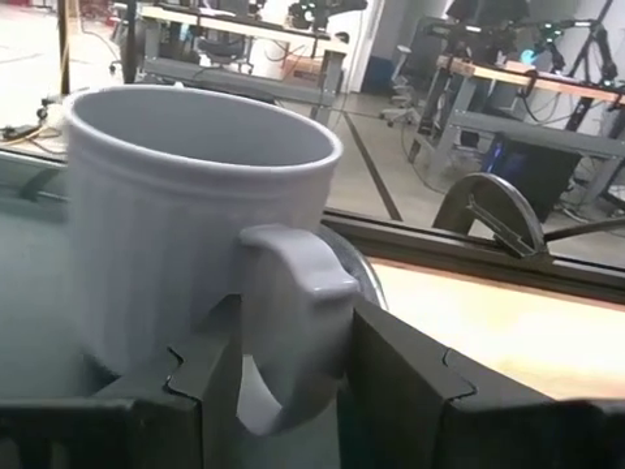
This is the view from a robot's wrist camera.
Operator: the mug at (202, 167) less than 6 cm from the end effector fingertips
Yes or no?
Robot: Yes.
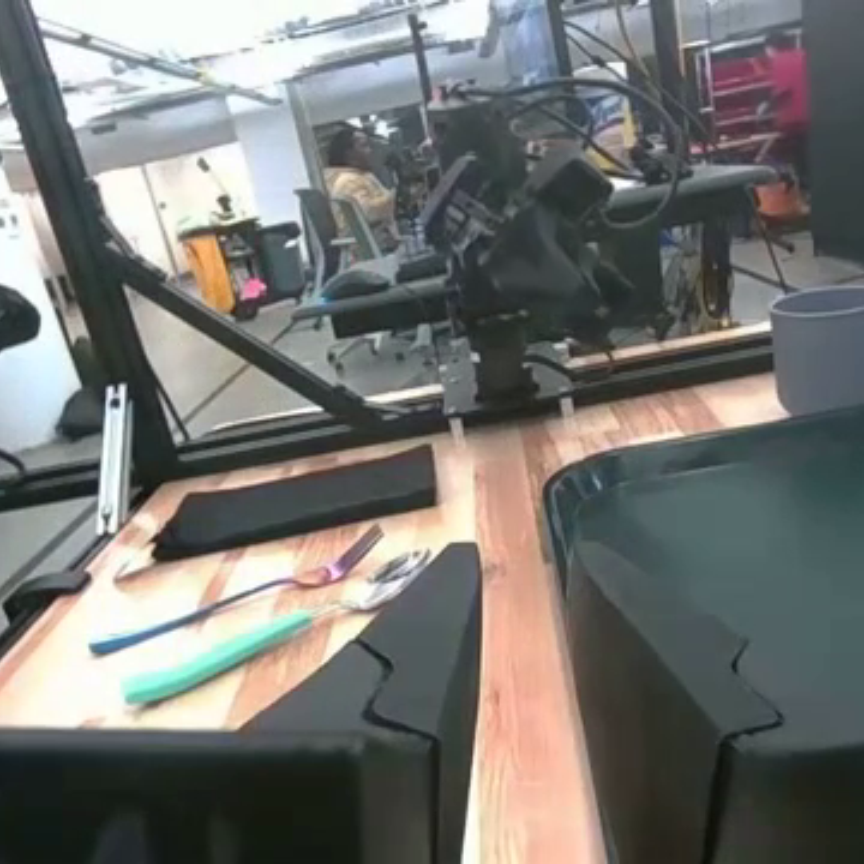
Operator: the utensil at (327, 574) less than 20 cm from the end effector fingertips
Yes or no?
Robot: No.
